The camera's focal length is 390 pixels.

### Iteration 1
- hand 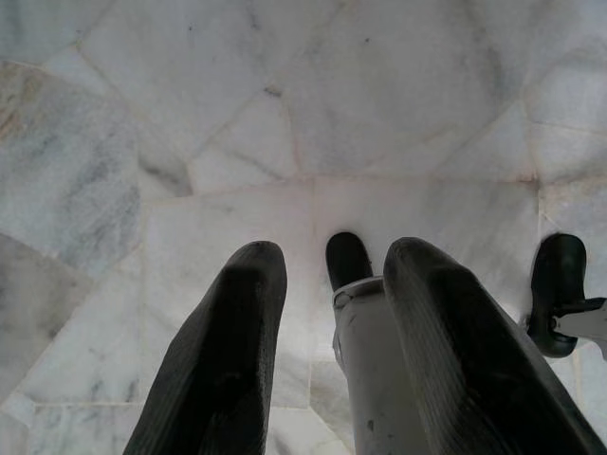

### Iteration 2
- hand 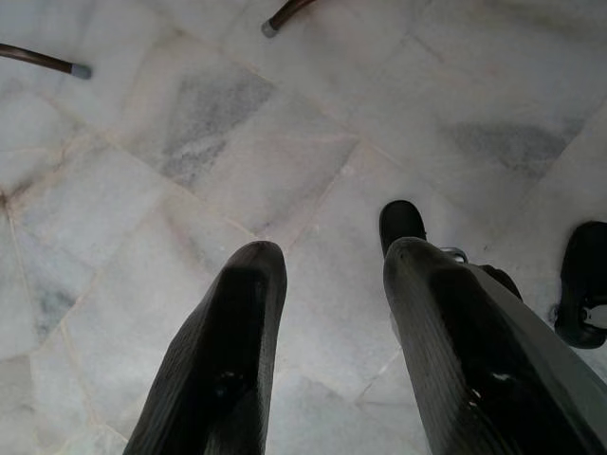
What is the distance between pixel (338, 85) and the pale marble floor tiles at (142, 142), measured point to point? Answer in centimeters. ~37.9 centimeters.
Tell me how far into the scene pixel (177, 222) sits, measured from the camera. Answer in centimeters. ~71.5 centimeters.
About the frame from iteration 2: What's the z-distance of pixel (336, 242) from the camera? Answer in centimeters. ~66.8 centimeters.
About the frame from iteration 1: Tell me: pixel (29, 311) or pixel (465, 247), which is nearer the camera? Pixel (465, 247).
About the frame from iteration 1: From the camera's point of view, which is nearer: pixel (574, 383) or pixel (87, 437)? Pixel (574, 383).
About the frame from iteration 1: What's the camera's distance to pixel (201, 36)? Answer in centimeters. ~68.1 centimeters.
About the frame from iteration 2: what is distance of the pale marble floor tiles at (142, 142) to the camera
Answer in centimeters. ~72.9 centimeters.
